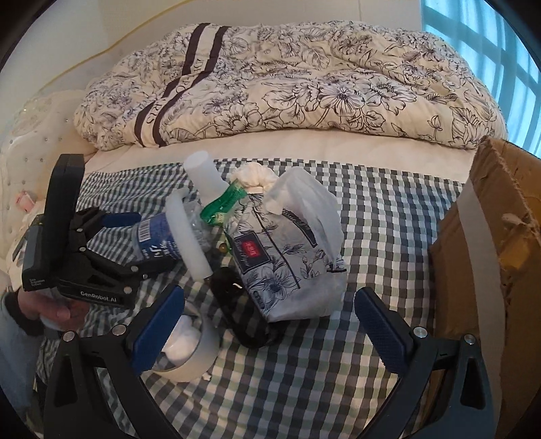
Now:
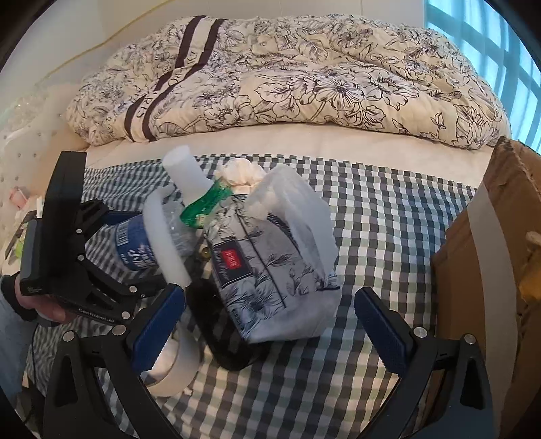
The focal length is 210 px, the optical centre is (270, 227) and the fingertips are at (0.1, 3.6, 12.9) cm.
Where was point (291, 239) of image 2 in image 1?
[303, 231]
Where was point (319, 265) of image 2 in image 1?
[329, 252]
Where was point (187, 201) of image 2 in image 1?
[206, 201]
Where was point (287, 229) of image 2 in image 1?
[300, 222]
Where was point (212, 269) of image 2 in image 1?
[233, 260]
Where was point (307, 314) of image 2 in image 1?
[319, 294]
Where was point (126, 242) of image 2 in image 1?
[149, 239]
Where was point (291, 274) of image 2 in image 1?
[304, 260]
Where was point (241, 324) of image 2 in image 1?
[262, 303]
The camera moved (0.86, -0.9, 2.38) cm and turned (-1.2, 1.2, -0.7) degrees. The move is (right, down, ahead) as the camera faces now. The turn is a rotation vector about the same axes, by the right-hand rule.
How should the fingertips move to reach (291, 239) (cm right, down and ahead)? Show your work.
Match in image 1: (303, 231)
Lens distortion: small
With the camera's turn undone = (303, 231) rotated by (1.2, -1.2, 0.7) degrees = (298, 227)
Disparity in y = 227 - 239 = -12 px
Pixels from centre = 227 - 227 = 0 px
Depth = (focal length * move down - pixels from centre * move ahead) / disparity = (210 * (-0.9) - 0 * 2.38) / (-12) = (-189 - 0) / (-12) = -189 / (-12) = 15.8 cm
Right of the camera = (x - centre x) * depth / focal length = (291 - 270) * 15.8 / 210 = 1.6 cm
Down from the camera = (y - centre y) * depth / focal length = (239 - 227) * 15.8 / 210 = 0.9 cm
Offset = (right, down, depth) - fingertips = (1.6, 0.9, 15.8) - (0.1, 3.6, 12.9) = (1.5, -2.7, 2.9) cm
Between the fingers? no
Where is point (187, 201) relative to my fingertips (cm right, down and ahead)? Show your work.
Match in image 1: (206, 201)
Lens distortion: too large to triangulate
Depth: about 22.0 cm
Right of the camera: about -9.2 cm
Down from the camera: about -2.9 cm
Offset = (right, down, depth) - fingertips = (-9.2, -2.9, 22.0) - (0.1, 3.6, 12.9) = (-9.3, -6.5, 9.1) cm
Between the fingers? no
